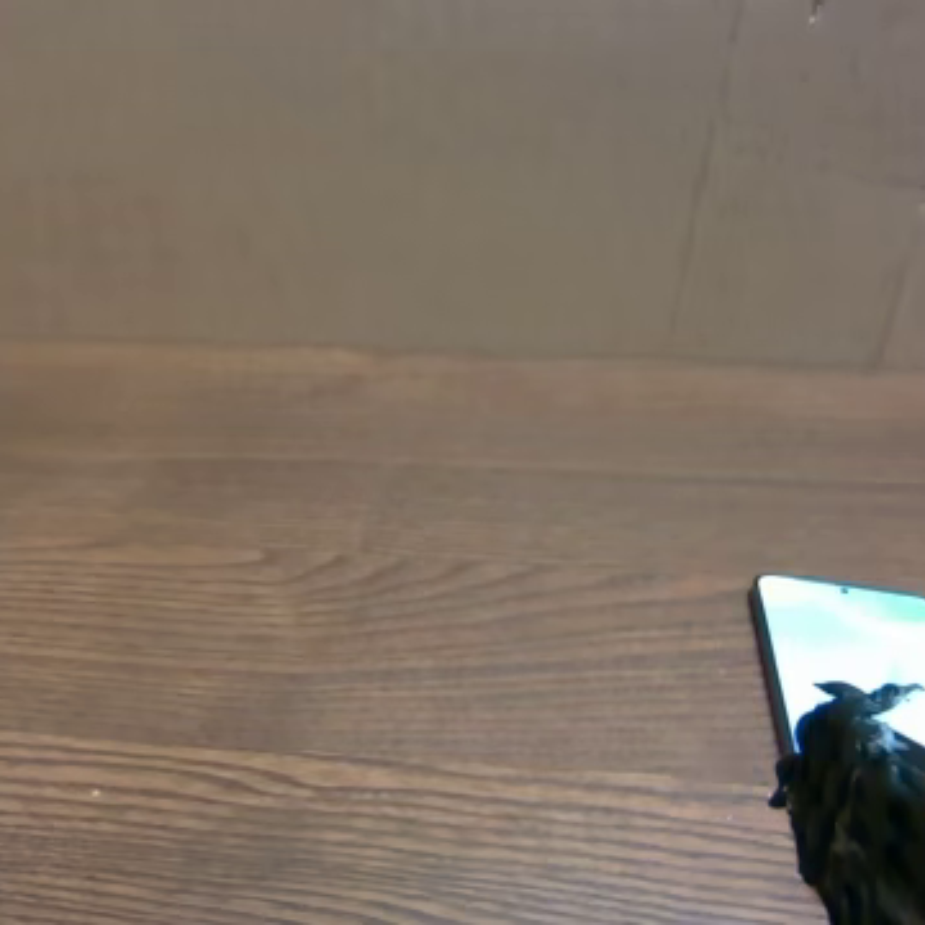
> The phone: still ahead of the fingertips after they advance 10 cm in the direction they face?
yes
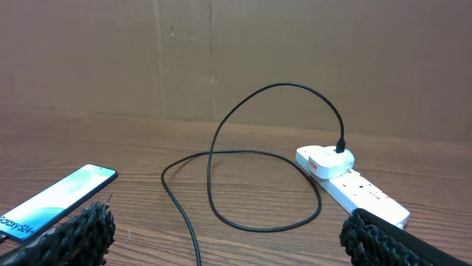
> The white plug located at (356, 194): still ahead of the fingertips after they advance 9 cm in the direction they face?
yes
